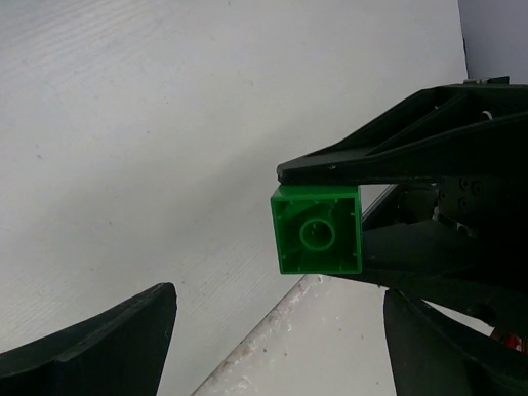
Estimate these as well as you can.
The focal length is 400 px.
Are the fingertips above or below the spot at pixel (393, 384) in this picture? above
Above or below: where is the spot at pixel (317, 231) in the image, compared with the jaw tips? above
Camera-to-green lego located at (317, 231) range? 15.1 cm
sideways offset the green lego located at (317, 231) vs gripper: right 1.5 cm
